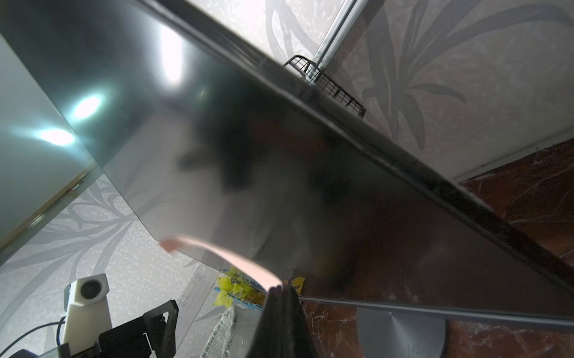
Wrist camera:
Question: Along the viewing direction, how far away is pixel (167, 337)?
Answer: 251 mm

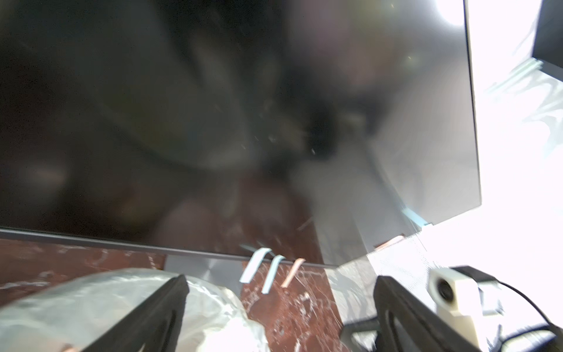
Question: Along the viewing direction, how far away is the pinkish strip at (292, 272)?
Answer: 433 mm

